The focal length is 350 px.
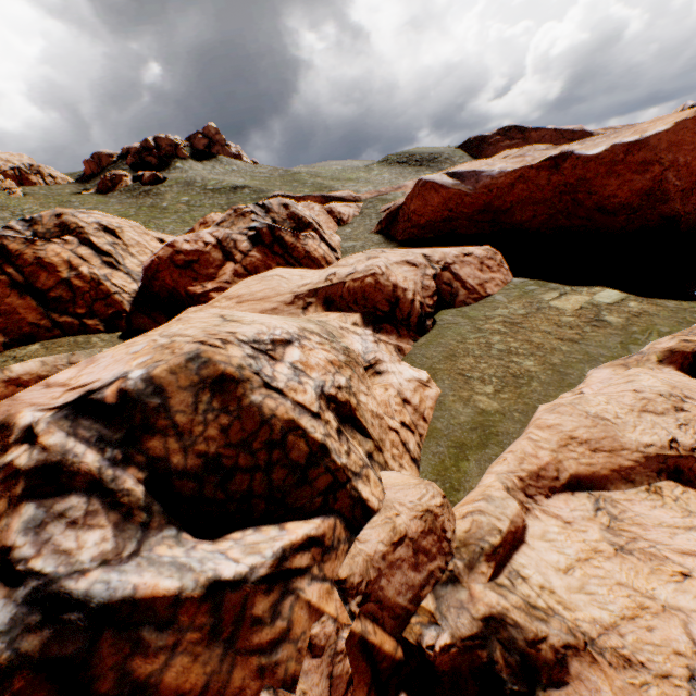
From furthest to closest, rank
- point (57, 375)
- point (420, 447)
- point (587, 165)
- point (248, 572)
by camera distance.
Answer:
point (587, 165) > point (420, 447) > point (57, 375) > point (248, 572)

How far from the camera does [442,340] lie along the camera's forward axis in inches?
731

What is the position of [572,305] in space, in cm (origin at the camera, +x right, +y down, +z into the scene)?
(1358, -260, 2105)

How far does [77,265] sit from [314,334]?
2161cm

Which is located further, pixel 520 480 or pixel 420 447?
pixel 420 447

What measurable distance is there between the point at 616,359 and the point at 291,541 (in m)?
16.1

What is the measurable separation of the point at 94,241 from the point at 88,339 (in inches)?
332

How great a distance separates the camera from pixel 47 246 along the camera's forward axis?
2380 cm

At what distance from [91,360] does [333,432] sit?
260 inches

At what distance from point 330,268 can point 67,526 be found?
19760 millimetres

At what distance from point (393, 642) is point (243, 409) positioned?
18.4 feet

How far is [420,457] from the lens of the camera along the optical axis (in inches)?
496

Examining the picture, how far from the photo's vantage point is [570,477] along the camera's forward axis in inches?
377

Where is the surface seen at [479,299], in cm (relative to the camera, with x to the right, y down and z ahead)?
(862, -318, 2289)

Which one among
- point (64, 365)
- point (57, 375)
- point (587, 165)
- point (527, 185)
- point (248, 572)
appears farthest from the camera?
point (527, 185)

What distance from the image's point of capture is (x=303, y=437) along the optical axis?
7934 millimetres

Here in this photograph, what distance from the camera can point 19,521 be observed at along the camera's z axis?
17.8 ft

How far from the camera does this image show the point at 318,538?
6.94m

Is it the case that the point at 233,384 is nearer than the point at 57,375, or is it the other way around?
the point at 233,384

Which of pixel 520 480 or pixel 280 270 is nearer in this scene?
pixel 520 480

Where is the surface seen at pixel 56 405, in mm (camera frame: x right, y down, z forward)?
(-5824, 1139, 6941)

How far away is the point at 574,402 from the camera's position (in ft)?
36.6

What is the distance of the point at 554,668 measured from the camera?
6.57 m
